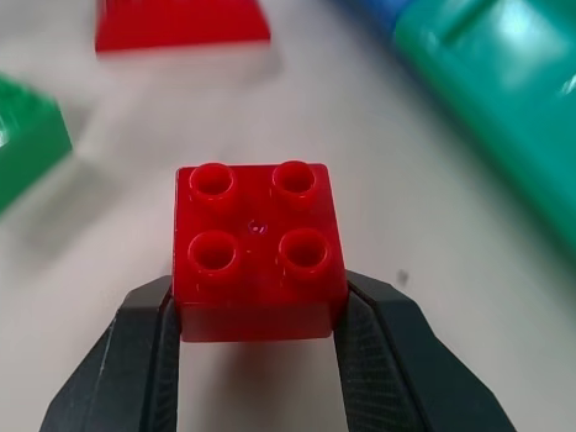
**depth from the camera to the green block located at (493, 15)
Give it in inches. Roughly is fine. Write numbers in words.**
Five inches.

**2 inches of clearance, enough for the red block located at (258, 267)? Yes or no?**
Yes.

